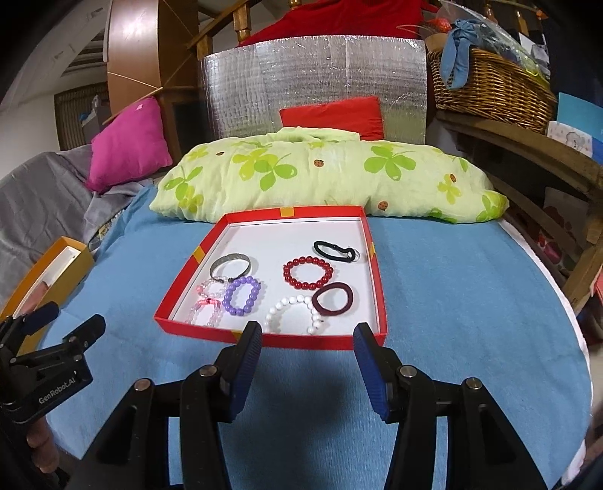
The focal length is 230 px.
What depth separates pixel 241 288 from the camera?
305 millimetres

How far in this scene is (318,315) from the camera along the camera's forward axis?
0.253m

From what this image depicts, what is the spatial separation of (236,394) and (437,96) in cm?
92.0

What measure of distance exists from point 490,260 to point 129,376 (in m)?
0.572

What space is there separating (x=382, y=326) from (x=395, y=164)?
1.032 ft

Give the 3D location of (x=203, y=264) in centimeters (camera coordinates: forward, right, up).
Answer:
(35.3, -16.6, 0.3)

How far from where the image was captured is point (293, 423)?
0.556 ft

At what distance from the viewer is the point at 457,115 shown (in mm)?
543

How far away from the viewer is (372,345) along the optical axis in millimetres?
96

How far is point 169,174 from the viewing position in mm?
485

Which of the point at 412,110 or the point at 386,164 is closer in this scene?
the point at 386,164

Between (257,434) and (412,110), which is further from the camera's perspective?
(412,110)

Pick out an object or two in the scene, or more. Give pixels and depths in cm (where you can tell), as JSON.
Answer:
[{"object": "purple bead bracelet", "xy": [243, 296]}, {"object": "green clover-print pillow", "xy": [320, 173], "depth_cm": 40.8}, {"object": "black hair tie", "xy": [334, 251]}, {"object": "white bead bracelet", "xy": [294, 313]}, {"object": "red cushion", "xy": [335, 113], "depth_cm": 77.1}, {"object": "wicker basket", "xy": [490, 83]}]

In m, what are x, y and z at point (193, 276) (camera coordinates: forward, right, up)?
(0.328, -0.171, -0.016)

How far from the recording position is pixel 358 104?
746 mm

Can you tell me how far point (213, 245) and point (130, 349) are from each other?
23.0 centimetres

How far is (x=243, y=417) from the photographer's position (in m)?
0.175

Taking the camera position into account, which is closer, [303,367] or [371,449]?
[371,449]
